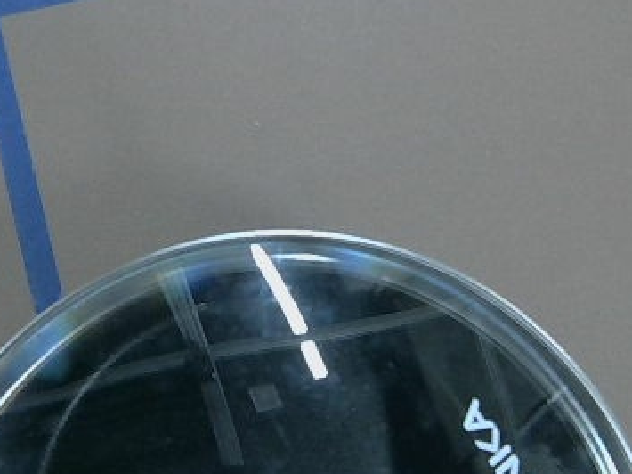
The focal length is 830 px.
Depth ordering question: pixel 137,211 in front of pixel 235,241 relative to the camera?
no
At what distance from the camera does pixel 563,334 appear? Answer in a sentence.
Relative to the camera, pixel 563,334 sits at a depth of 11.5 inches.
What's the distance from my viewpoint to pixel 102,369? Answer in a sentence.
Looking through the camera, pixel 102,369 is about 8.8 inches away.
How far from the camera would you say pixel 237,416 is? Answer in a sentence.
Relative to the camera, pixel 237,416 sits at a depth of 9.1 inches.
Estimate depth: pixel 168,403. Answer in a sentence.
Looking through the camera, pixel 168,403 is about 9.0 inches away.
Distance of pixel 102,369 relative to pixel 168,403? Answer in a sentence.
Measured point to point, pixel 168,403 and pixel 102,369 are 0.8 inches apart.
